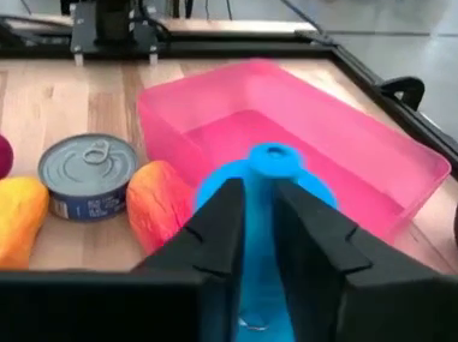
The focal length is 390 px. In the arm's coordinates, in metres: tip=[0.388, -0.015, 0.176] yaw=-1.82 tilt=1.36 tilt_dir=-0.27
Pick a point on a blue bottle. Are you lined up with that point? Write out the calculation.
Blue bottle: pixel (273, 162)
Going straight down, the gripper lands at: (260, 194)
Offset right in the image ~ 0.003 m
Offset up in the image ~ 0.004 m
Image right, in the arm's axes = (cos(yaw), sin(yaw)) = (cos(-1.82), sin(-1.82)) = (-0.247, -0.969)
Image up, in the arm's axes = (-sin(yaw), cos(yaw)) = (0.969, -0.247)
Move = offset right * image right + offset up * image up = 0.003 * (-0.247, -0.969) + 0.004 * (0.969, -0.247) = (0.003, -0.004) m
New position = tip + move = (0.388, -0.015) + (0.003, -0.004) = (0.391, -0.019) m
Distance to move = sqrt(0.003**2 + (-0.004)**2) = 0.005 m
Lined up (within 0.02 m)? 0.005 < 0.02, so yes
